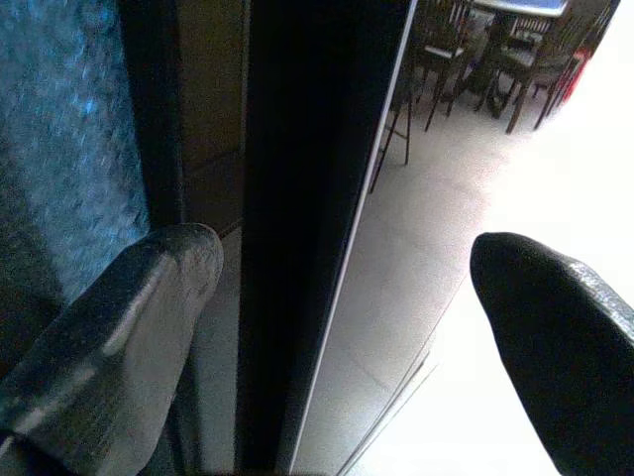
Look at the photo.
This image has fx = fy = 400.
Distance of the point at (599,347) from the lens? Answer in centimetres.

about 6.3 cm

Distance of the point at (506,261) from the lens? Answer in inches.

about 3.6 in

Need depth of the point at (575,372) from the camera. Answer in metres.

about 0.067 m

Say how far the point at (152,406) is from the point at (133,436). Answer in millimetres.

about 5 mm

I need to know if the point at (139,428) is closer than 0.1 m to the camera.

yes

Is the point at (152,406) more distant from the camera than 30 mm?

yes

